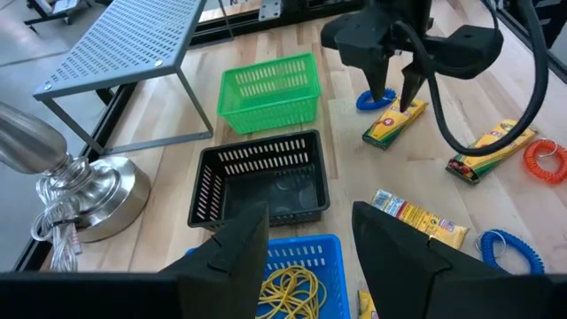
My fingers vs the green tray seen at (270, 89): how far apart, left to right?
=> 3.8 centimetres left.
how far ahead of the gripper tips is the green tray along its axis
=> 41.1 centimetres.
